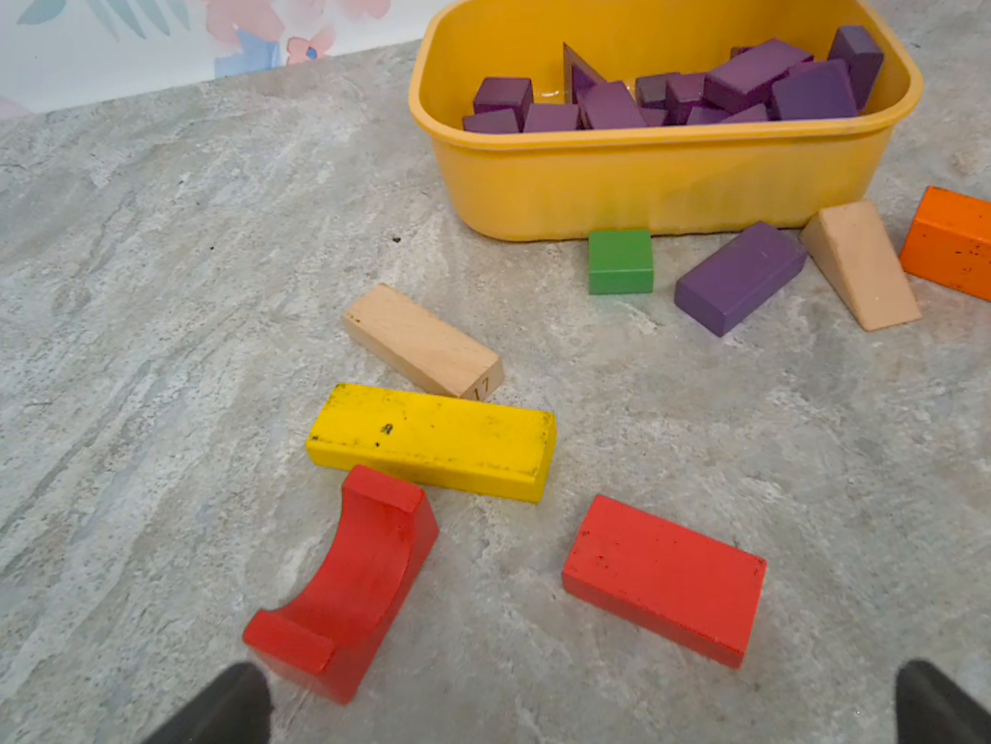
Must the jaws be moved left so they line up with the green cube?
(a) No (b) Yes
(a) No
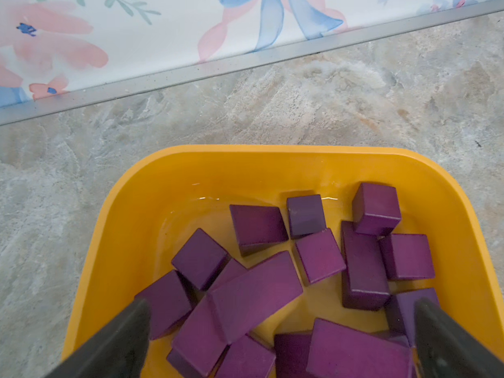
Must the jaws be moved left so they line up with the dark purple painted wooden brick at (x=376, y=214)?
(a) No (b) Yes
(a) No
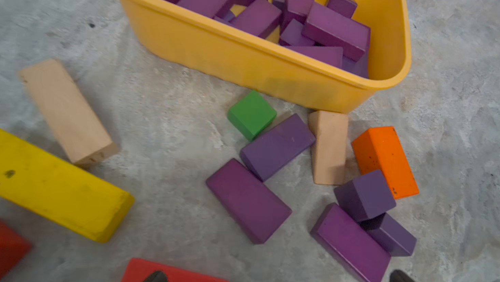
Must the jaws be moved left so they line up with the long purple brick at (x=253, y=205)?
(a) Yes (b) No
(a) Yes
